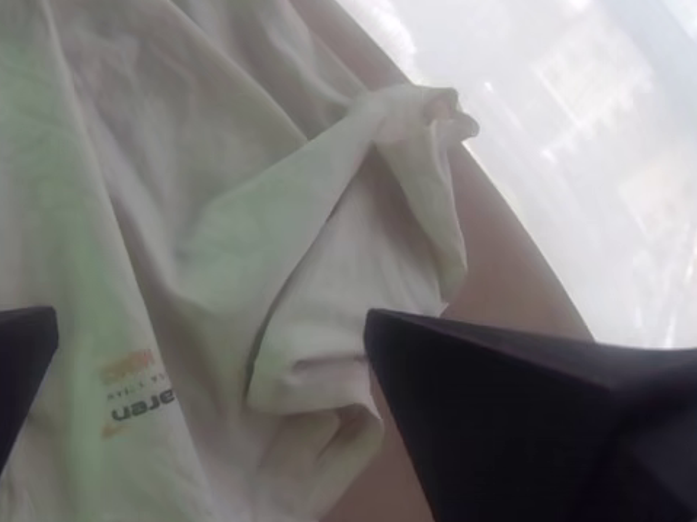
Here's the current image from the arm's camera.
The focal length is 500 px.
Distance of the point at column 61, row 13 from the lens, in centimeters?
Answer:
Roughly 31.0 cm.
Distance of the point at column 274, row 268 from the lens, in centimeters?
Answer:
Roughly 30.0 cm.
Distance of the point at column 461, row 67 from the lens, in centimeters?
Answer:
Roughly 68.1 cm.
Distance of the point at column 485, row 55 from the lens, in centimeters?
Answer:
Roughly 64.5 cm.
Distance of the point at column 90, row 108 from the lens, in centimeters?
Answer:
Roughly 30.4 cm.
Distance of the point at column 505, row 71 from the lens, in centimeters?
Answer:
Roughly 63.8 cm.
